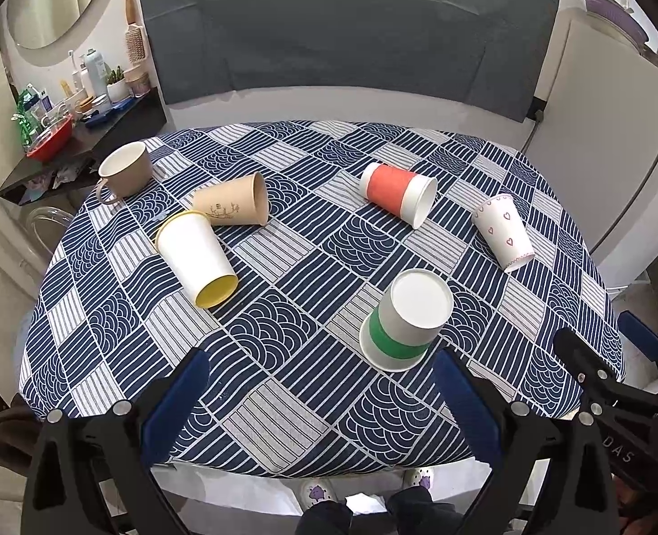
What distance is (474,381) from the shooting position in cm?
8.2

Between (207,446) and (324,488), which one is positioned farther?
(324,488)

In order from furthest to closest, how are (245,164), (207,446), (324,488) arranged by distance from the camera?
(324,488) → (245,164) → (207,446)

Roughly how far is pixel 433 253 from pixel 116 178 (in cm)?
49.2

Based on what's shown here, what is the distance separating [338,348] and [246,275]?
13.4 cm

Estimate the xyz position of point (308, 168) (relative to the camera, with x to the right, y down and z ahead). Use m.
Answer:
(-0.033, -0.162, 0.431)

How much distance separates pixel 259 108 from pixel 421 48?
495mm

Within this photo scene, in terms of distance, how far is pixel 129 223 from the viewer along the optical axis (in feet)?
1.14

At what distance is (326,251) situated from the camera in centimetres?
33.6

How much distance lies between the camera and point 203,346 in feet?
0.84

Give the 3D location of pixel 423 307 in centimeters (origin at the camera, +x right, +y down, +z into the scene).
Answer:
(7.2, 3.0, 20.0)

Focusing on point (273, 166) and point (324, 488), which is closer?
point (273, 166)

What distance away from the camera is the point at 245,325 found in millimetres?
277

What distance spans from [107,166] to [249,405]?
45.9 cm

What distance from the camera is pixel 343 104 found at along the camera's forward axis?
2.312ft

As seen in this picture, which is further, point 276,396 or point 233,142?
point 233,142

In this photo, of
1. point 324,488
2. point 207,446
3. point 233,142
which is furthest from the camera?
point 324,488

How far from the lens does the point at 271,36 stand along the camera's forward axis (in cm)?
51.6

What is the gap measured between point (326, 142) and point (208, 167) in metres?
0.22

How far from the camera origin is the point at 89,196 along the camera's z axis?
0.38 meters

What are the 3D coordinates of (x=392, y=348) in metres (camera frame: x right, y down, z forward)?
(0.054, 0.068, 0.223)

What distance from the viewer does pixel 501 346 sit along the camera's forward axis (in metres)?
0.27

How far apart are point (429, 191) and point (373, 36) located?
518mm
